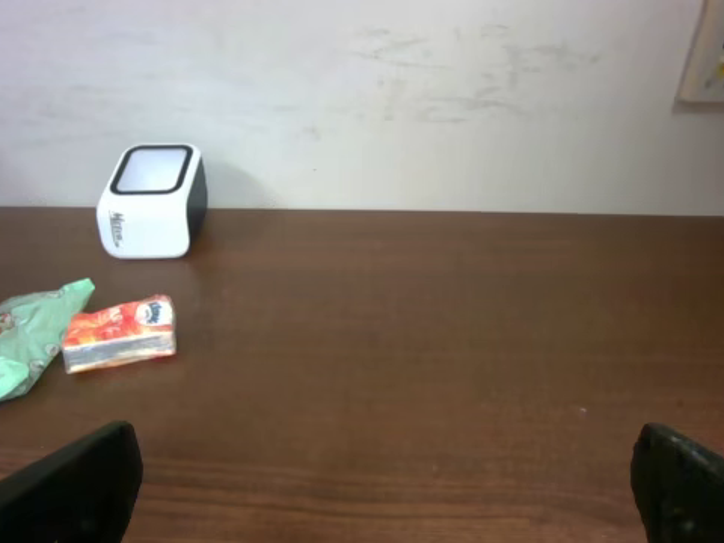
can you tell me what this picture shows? a dark brown tabletop against a pale scuffed wall, with a white boxy device, an orange and white packet and a light green packet on the left, and two black gripper fingers at the bottom corners.
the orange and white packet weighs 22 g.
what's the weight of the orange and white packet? it weighs 22 g.
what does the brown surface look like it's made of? it looks like it's made of dark wood.
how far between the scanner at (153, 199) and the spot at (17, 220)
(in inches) 9.7in.
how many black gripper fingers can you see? there are two black gripper fingers.
